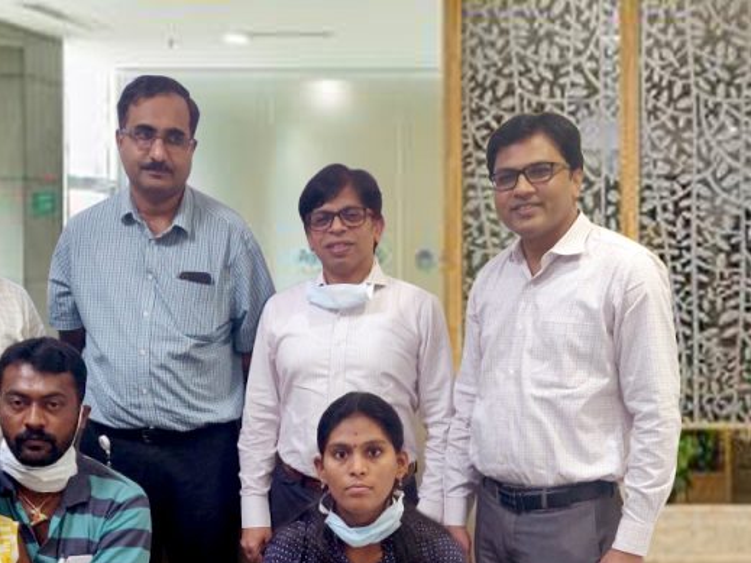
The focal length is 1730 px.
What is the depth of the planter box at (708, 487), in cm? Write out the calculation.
Edge pixels: (685, 490), (731, 490)
Physical size ≈ 21.4 cm
Size in the image = 731 − 685 = 46 px
Distance from the camera = focal length × physical size ÷ size in the image = 1730 × 21.4 ÷ 46 = 804.8 cm
